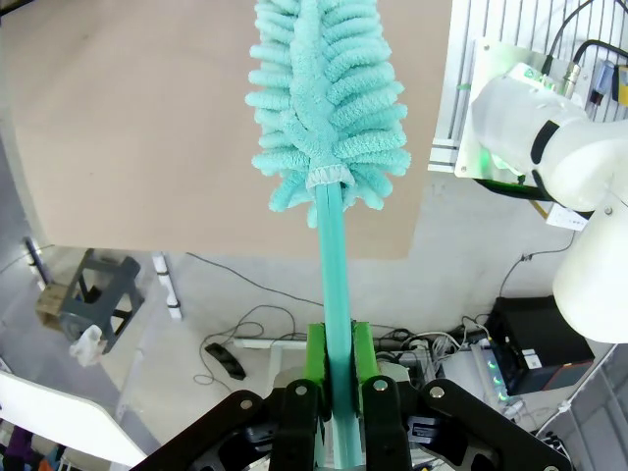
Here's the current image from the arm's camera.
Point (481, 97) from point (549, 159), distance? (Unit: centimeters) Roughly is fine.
~20 cm
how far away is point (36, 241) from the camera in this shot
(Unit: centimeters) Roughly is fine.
Maybe 160 cm.
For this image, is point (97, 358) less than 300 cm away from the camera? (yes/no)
Yes.
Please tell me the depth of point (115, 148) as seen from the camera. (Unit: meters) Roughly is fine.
Estimated at 0.41 m.
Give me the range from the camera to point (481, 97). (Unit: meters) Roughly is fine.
That's 0.48 m.
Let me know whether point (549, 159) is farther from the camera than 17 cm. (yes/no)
Yes.
